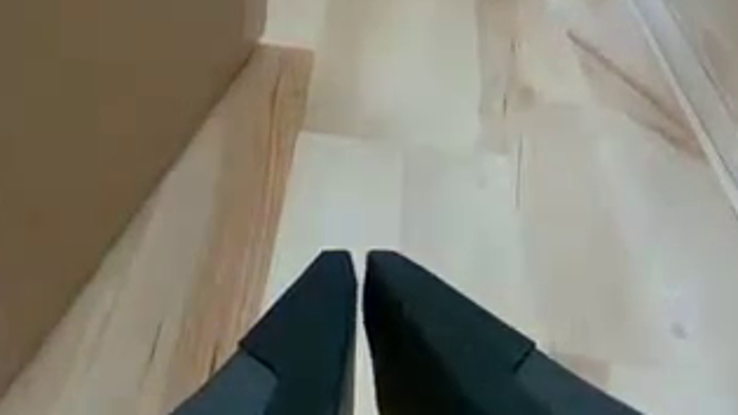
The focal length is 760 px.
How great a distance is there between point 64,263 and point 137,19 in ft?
0.268

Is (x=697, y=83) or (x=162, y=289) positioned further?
(x=697, y=83)

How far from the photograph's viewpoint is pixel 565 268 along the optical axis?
270mm

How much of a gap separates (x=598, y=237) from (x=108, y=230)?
174 millimetres

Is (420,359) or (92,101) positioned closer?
(420,359)

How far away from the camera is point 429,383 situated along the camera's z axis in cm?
7.7

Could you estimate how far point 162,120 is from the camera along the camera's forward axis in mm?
276

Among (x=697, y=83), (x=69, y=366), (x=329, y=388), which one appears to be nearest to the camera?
(x=329, y=388)

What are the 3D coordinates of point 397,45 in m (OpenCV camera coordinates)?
(0.013, -0.082, 0.385)

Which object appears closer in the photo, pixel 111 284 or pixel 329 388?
pixel 329 388

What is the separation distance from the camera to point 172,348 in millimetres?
224

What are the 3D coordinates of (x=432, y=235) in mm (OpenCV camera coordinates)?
(22, 10, 275)

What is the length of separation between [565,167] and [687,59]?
5.54 inches

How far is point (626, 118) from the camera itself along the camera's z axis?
13.92 inches

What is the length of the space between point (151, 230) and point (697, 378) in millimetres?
181

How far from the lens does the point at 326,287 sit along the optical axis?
0.093m

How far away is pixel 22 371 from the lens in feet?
0.711

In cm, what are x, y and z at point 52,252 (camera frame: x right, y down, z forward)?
(-9.5, 1.3, 22.0)

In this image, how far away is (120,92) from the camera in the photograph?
23.9cm

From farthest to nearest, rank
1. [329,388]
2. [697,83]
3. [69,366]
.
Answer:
[697,83] > [69,366] > [329,388]

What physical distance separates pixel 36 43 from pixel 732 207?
0.856 ft

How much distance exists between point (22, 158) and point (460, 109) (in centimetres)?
20.3

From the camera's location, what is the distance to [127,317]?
0.758 feet
